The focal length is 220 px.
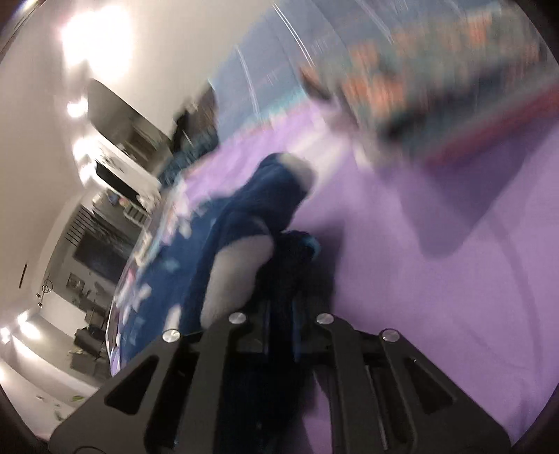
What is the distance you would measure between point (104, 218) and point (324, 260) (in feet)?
16.477

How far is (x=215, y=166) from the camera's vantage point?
29.84 inches

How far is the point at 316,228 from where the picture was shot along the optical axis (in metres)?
0.160

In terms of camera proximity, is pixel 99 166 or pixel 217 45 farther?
pixel 99 166

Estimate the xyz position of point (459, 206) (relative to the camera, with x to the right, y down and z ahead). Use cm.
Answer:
(9.7, -0.8, 8.7)

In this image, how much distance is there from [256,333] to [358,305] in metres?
0.057

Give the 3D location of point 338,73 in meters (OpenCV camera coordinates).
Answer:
(0.042, -0.107, 0.125)

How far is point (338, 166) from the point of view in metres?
0.186

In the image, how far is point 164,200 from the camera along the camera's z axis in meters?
1.035

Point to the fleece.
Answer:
(181,265)

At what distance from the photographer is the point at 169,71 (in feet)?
3.717

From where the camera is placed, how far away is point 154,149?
3449 millimetres

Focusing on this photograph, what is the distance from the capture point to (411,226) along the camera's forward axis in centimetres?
10.5

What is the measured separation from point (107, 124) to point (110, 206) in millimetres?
1744

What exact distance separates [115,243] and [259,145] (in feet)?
15.071

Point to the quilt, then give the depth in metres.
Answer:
(437, 279), 0.079 metres

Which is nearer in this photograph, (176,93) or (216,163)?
(216,163)

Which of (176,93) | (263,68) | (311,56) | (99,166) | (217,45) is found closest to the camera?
(311,56)

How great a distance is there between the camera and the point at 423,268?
88 millimetres
